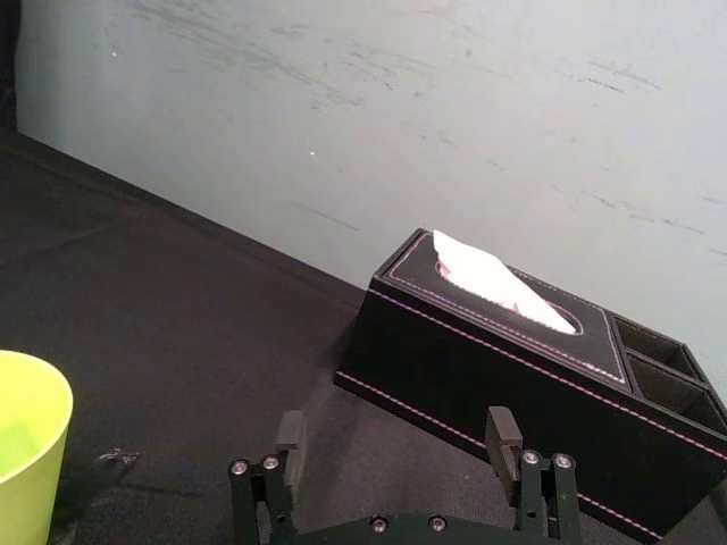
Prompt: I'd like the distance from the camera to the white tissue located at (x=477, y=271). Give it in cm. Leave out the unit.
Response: 31.9

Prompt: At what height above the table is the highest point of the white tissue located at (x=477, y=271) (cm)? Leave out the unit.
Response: 11.3

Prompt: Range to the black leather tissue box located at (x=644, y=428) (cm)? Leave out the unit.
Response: 26.0

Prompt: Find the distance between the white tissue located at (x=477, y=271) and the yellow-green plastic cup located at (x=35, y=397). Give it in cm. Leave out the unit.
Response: 25.9

